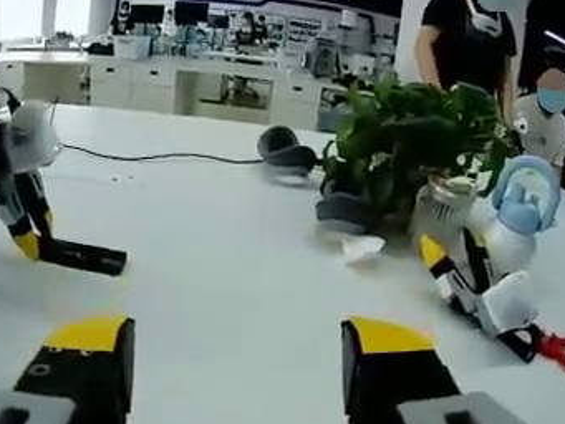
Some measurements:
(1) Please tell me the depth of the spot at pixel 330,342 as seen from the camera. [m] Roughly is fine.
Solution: approximately 0.38 m
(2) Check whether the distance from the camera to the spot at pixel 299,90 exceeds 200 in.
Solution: no
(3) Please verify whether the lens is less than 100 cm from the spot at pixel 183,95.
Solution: no
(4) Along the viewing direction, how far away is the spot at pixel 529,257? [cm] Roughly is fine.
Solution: approximately 45 cm
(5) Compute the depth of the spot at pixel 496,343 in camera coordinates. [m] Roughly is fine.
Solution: approximately 0.40 m
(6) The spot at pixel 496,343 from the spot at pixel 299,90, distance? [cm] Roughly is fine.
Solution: approximately 216 cm
